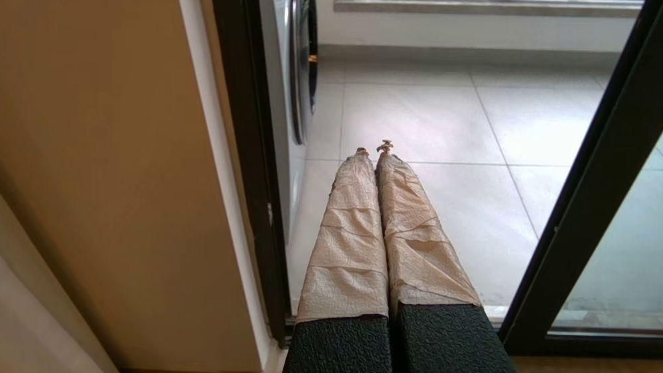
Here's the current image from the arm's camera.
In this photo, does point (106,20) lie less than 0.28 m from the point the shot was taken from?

no

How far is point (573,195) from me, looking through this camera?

approximately 0.663 m

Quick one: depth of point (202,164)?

approximately 0.529 m

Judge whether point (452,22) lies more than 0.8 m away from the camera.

yes

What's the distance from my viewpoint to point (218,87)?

approximately 0.542 m

